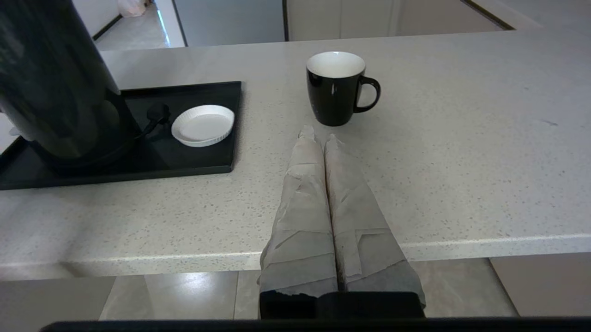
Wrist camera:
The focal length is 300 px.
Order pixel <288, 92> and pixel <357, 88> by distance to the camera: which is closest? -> pixel <357, 88>
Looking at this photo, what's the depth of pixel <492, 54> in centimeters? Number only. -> 65.6
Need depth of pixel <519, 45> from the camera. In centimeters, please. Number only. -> 68.3
